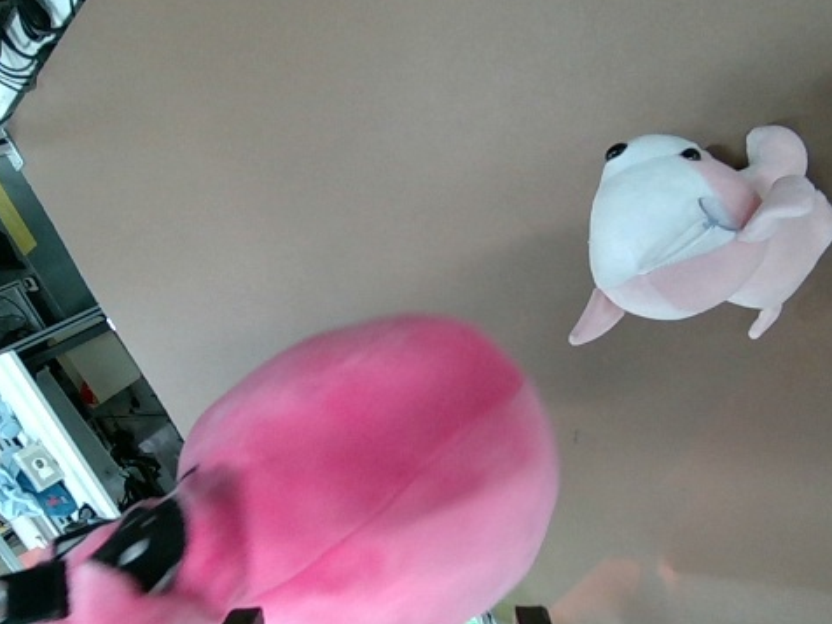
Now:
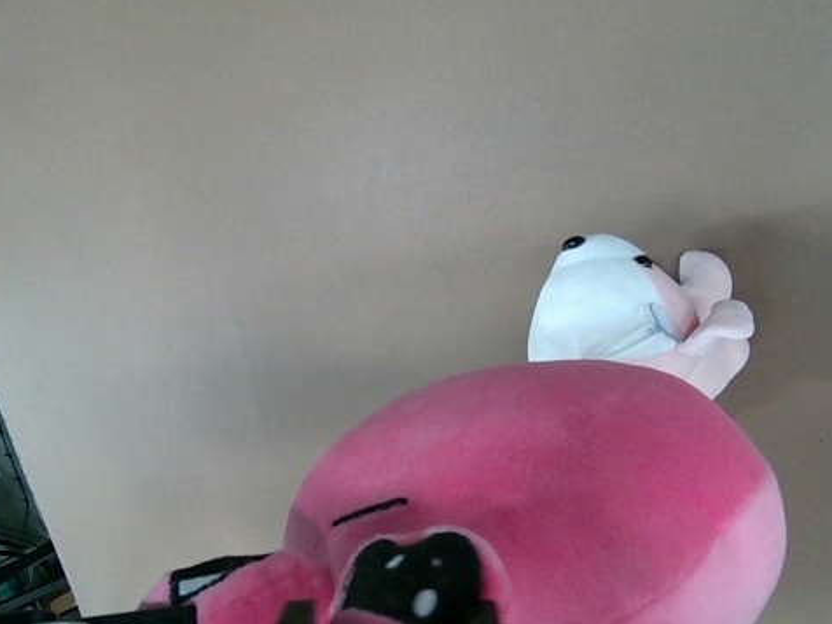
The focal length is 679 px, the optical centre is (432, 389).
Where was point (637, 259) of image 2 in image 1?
[683, 154]
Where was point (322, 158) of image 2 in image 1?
[378, 114]
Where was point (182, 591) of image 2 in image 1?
moved
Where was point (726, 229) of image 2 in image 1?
[792, 96]
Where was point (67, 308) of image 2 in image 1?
[192, 303]
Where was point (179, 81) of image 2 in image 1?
[238, 71]
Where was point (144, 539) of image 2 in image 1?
hidden
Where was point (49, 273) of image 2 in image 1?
[172, 274]
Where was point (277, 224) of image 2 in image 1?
[351, 188]
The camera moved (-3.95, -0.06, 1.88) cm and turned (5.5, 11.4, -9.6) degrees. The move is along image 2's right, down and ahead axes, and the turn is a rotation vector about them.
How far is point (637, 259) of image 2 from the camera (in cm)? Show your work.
Same point in image 1: (683, 154)
Lens distortion: small
Corrected for the turn = (683, 154) rotated by (-5.5, -11.4, 9.6) degrees = (562, 266)
Shift in x = 562 - 637 = -75 px
Pixels from centre = 562 - 432 = 130 px
Depth = (focal length * move right - pixels from centre * move ahead) / shift = (679 * (-3.95) - 130 * 1.88) / (-75) = (-2682.05 - 244.4) / (-75) = -2926.45 / (-75) = 39.0 cm
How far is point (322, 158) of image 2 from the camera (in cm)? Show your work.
Same point in image 1: (378, 114)
Lens distortion: small
Corrected for the turn = (378, 114) rotated by (-5.5, -11.4, 9.6) degrees = (285, 164)
Shift in x = 285 - 322 = -37 px
Pixels from centre = 285 - 432 = -147 px
Depth = (focal length * move right - pixels from centre * move ahead) / shift = (679 * (-3.95) - (-147) * 1.88) / (-37) = (-2682.05 - (-276.36)) / (-37) = -2405.69 / (-37) = 65.0 cm
